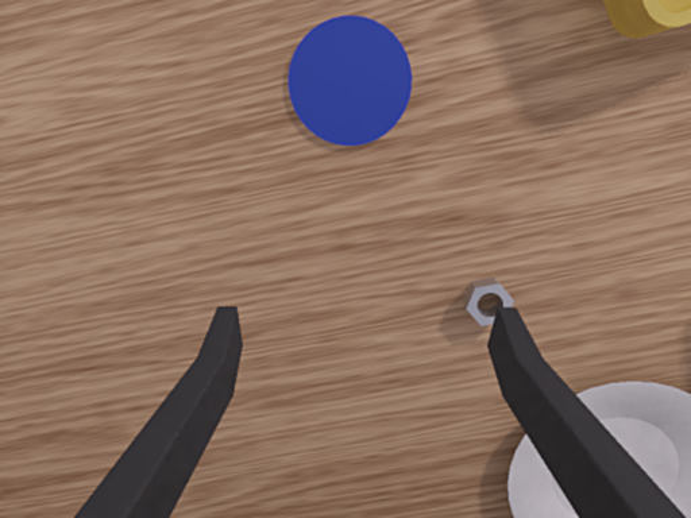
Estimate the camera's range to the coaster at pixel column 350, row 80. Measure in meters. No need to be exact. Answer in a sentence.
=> The coaster at pixel column 350, row 80 is at a depth of 0.39 m.
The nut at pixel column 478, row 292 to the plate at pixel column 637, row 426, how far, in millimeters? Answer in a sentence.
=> The Euclidean distance from the nut at pixel column 478, row 292 to the plate at pixel column 637, row 426 measures 189 mm.
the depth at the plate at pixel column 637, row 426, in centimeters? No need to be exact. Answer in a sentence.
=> The plate at pixel column 637, row 426 is at a depth of 45 cm.
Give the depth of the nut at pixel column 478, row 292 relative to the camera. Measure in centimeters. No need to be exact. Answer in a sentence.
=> From the lens, the nut at pixel column 478, row 292 is about 41 cm away.
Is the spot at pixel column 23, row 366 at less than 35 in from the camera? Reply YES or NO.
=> YES.
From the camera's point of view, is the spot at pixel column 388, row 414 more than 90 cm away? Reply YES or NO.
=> NO.
